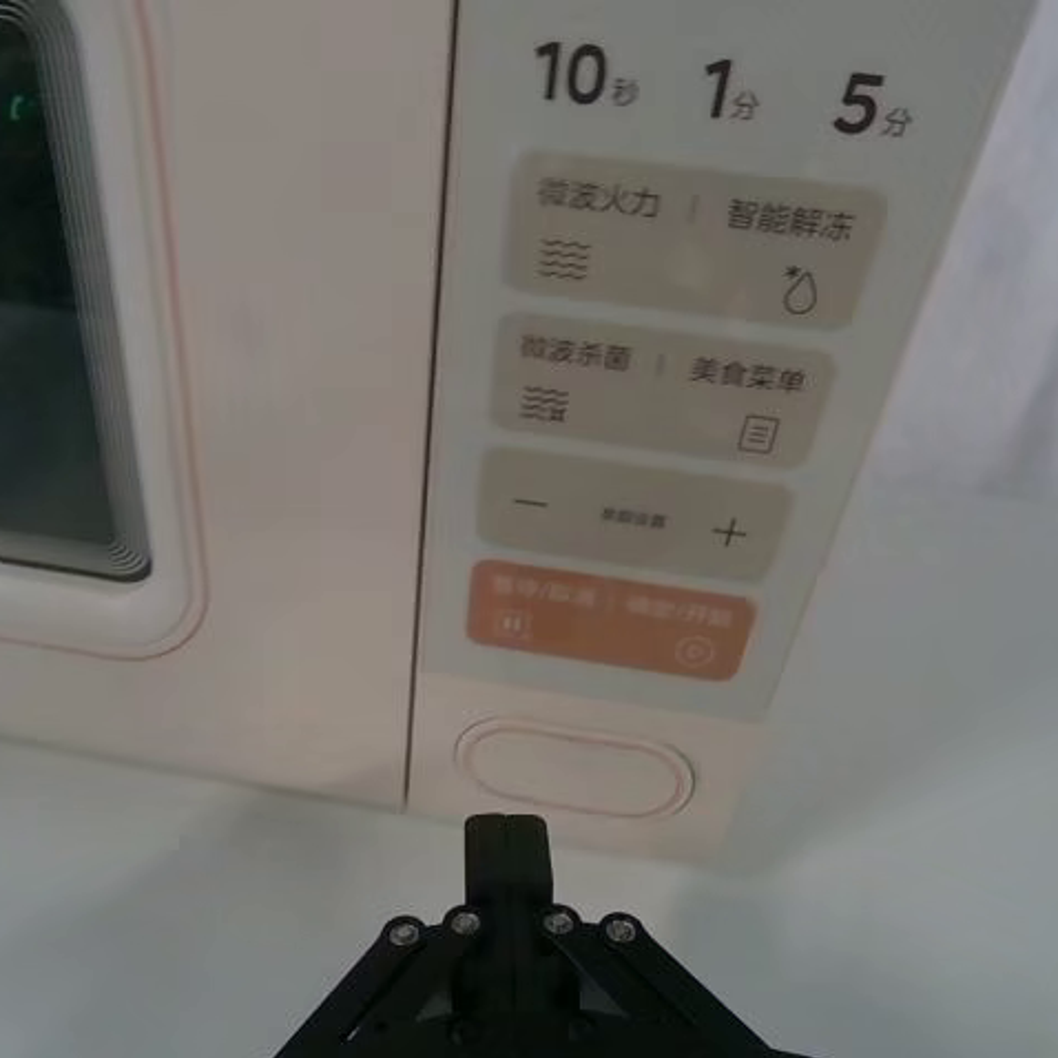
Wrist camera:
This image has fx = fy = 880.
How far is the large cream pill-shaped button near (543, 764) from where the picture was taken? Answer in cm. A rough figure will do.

21

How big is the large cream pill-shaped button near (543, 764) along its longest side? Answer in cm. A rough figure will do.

6

